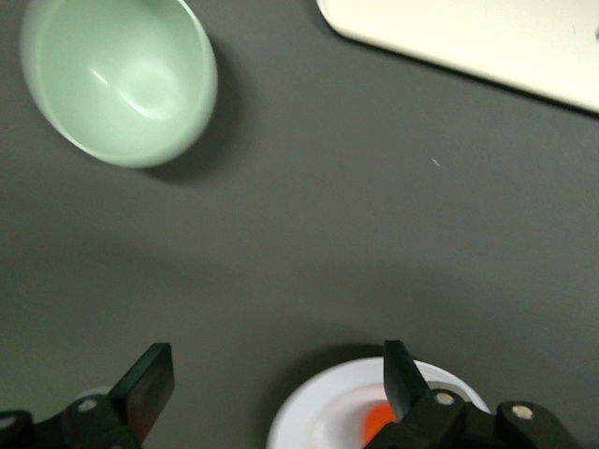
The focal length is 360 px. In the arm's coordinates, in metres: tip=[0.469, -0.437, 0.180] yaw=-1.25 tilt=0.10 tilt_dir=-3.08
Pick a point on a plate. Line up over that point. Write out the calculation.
Plate: pixel (324, 416)
Spot straight below the gripper: (296, 256)
Gap right in the picture: about 0.024 m
Gap up in the picture: about -0.161 m
Picture right, in the arm's axes = (cos(yaw), sin(yaw)) = (cos(-1.25), sin(-1.25)) = (0.315, -0.949)
Picture up, in the arm's axes = (-sin(yaw), cos(yaw)) = (0.949, 0.315)
Move = gap right * picture right + gap up * picture up = 0.024 * (0.315, -0.949) + (-0.161) * (0.949, 0.315) = (-0.145, -0.073) m
New position = tip + move = (0.469, -0.437) + (-0.145, -0.073) = (0.324, -0.510) m
Distance to move = sqrt((-0.145)^2 + (-0.073)^2) = 0.162 m
Lined up to begin with (within 0.02 m)? 0.162 >= 0.02, so no
